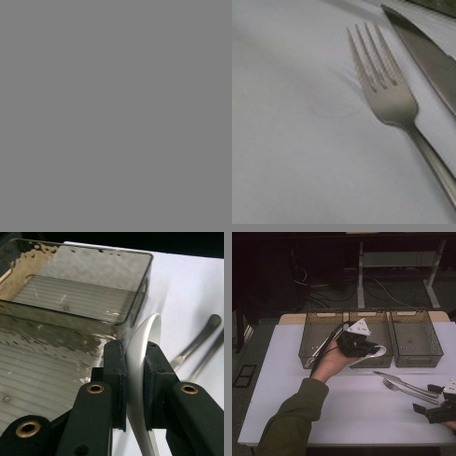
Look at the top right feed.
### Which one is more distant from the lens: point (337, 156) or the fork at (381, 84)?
The fork at (381, 84)

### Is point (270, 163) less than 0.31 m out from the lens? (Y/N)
Y

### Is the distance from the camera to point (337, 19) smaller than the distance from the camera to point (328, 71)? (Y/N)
N

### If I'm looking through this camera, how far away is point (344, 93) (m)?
0.210 m

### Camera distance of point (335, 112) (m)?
0.201 m

